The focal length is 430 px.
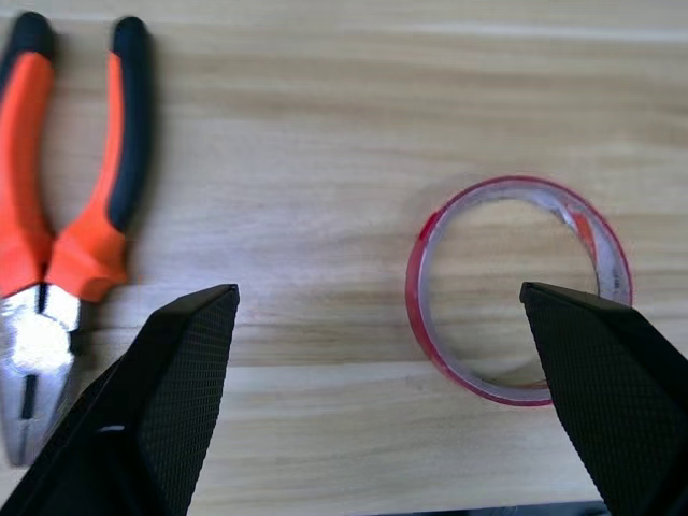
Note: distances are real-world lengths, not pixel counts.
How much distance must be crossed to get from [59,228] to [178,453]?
126mm

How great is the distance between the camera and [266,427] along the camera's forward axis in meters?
0.159

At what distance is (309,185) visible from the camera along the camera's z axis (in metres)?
0.172

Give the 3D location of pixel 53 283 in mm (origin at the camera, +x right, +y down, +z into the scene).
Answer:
(-95, 8, 140)

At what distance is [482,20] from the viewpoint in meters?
0.191

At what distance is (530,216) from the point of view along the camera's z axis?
181mm

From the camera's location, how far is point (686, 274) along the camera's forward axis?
7.29 inches

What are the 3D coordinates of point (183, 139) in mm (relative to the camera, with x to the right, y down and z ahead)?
(-62, -47, 168)

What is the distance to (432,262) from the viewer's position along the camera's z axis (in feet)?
0.571

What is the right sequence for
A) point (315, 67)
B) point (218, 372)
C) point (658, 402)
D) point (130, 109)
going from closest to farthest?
point (658, 402), point (218, 372), point (130, 109), point (315, 67)

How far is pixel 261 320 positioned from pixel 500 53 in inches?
6.21

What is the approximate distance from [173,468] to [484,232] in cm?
14.9

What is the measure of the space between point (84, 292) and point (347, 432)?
107 millimetres

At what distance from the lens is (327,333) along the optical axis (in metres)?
0.166

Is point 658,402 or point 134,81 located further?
point 134,81

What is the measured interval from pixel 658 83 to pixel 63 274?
0.861 ft

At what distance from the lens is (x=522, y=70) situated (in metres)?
0.190

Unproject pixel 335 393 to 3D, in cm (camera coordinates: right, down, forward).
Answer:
(-0.1, 5.2, 16.3)

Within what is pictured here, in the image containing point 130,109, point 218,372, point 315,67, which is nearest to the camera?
point 218,372

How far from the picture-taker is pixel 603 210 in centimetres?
18.5

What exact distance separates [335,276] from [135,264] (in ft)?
0.249

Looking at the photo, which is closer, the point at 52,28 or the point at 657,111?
the point at 52,28
